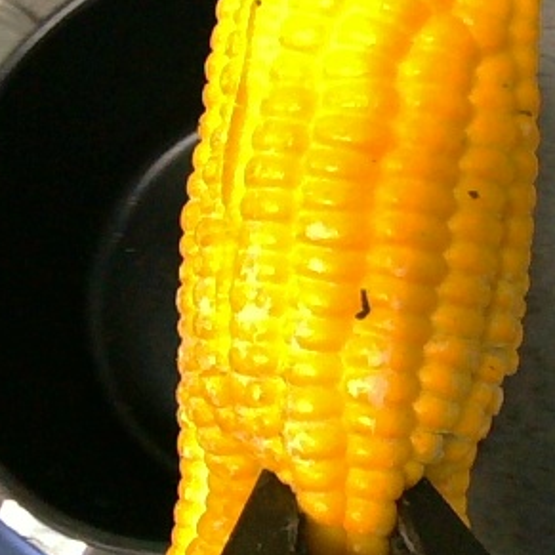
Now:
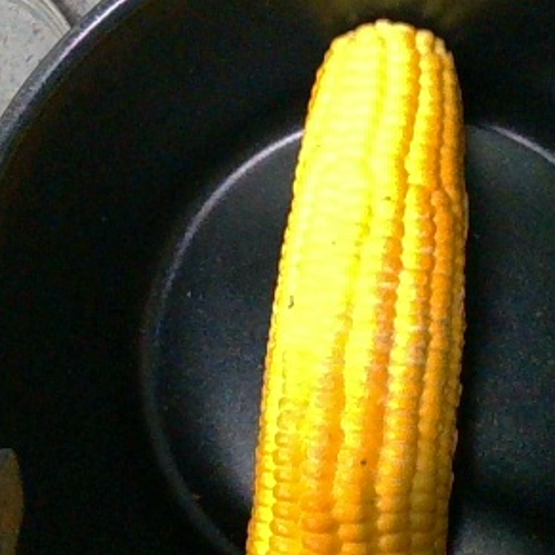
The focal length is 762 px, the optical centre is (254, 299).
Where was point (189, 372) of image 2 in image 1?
[126, 309]
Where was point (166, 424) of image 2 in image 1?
[106, 350]
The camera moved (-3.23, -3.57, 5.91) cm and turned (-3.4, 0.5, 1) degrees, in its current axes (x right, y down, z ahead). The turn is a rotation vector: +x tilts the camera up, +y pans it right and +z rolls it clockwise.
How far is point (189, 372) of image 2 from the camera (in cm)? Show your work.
Match in image 1: (126, 309)
Lens distortion: small
Corrected for the turn = (126, 309) rotated by (3.4, -0.5, -1) degrees = (119, 266)
Shift in y = 266 - 372 = -106 px
Pixels from centre = 266 - 299 = -33 px
Depth = (focal length * move down - pixels from centre * move ahead) / shift = (762 * (-3.57) - (-33) * 5.91) / (-106) = (-2720.34 - (-195.03)) / (-106) = -2525.31 / (-106) = 23.8 cm
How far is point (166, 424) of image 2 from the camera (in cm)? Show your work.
Match in image 1: (106, 350)
Lens distortion: small
Corrected for the turn = (106, 350) rotated by (3.4, -0.5, -1) degrees = (100, 307)
Shift in y = 307 - 424 = -117 px
Pixels from centre = 307 - 299 = 8 px
Depth = (focal length * move down - pixels from centre * move ahead) / shift = (762 * (-3.57) - 8 * 5.91) / (-117) = (-2720.34 - 47.28) / (-117) = -2767.62 / (-117) = 23.7 cm
